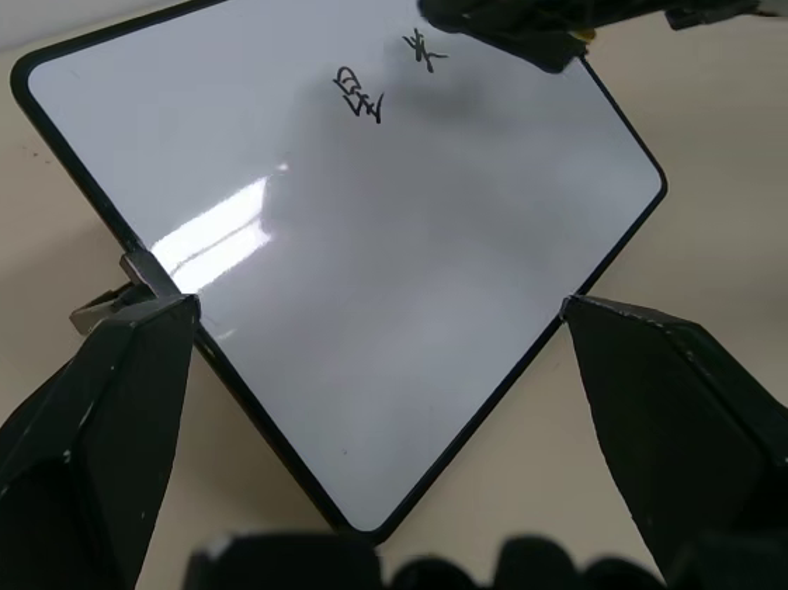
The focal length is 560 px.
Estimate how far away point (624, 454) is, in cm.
8.3
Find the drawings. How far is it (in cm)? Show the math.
Position in the image: (357, 94)
Endpoints: (336, 78), (380, 113)
Span in pixels = sqrt((380 - 336)**2 + (113 - 78)**2) = 56 px
Actual span ~ 2.4 cm
Depth = focal length * actual span / span in pixels = 560 * 2.4 / 56 = 24.0 cm
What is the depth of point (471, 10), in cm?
17.9
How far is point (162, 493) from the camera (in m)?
0.08
